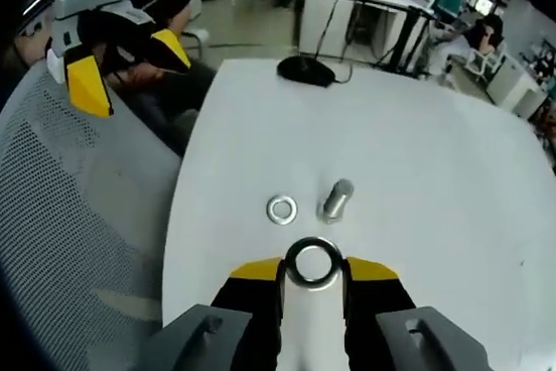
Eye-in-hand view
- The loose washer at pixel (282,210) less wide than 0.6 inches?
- no
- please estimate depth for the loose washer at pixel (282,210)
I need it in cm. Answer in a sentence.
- The loose washer at pixel (282,210) sits 24.6 centimetres from the camera.
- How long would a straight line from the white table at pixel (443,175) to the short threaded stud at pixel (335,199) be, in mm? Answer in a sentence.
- In the real scene, the white table at pixel (443,175) and the short threaded stud at pixel (335,199) are separated by 229 millimetres, point to point.
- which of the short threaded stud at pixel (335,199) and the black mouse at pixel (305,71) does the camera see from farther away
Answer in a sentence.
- Comparing the short threaded stud at pixel (335,199) with the black mouse at pixel (305,71), the object at greater depth is the black mouse.
